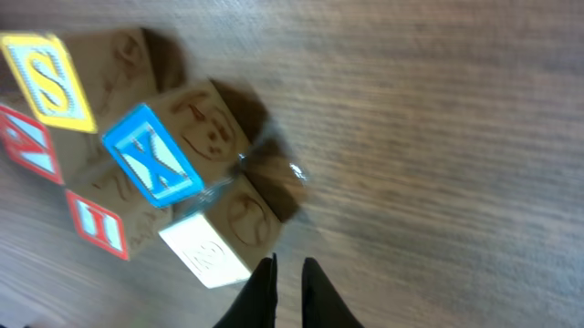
To approach the cube near [175, 144], should a gripper at the image's centre head left or right in the picture?
left
If the image were rotated 180 degrees, which side would the blue block near [140, 145] be on, left or right?
right
